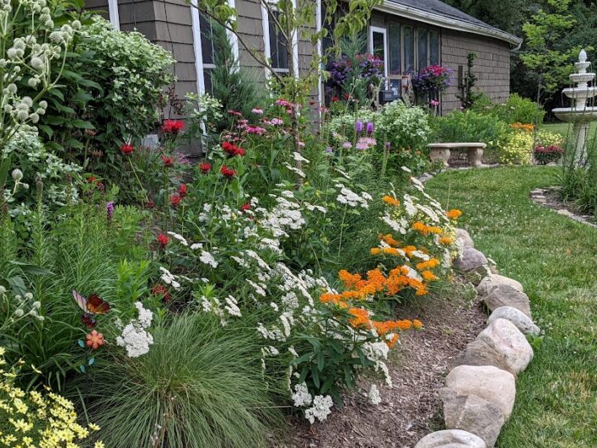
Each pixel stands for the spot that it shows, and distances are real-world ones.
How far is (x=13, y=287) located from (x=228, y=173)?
1.57 m

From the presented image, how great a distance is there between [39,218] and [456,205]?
606 cm

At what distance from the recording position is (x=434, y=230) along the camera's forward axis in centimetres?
418

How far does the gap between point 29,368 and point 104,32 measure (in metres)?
3.02

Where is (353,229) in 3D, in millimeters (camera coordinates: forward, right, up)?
(4361, 357, -41)

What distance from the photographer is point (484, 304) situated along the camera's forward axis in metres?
4.60

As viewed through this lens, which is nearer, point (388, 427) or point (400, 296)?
point (388, 427)

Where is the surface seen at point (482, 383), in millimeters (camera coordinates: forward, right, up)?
(3207, 881, -766)

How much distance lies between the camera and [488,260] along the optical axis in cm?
520

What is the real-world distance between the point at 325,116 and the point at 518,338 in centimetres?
417

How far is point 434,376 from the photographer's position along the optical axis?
356cm

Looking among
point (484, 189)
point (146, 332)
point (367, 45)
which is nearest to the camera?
point (146, 332)

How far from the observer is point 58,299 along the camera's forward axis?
2.45 metres

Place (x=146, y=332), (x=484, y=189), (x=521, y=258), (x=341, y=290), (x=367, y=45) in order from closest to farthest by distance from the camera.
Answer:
1. (x=146, y=332)
2. (x=341, y=290)
3. (x=521, y=258)
4. (x=484, y=189)
5. (x=367, y=45)

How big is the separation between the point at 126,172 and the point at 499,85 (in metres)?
19.8

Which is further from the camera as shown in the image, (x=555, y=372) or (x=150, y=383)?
(x=555, y=372)

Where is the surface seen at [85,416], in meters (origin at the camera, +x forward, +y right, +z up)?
(2.37, -0.79, -0.71)

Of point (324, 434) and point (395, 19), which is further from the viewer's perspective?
point (395, 19)

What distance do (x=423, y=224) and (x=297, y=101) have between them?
1.68 meters

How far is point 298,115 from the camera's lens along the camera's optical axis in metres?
5.52

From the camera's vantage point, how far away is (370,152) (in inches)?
231

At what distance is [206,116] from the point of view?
6.26 m

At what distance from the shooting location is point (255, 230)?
3.43 meters
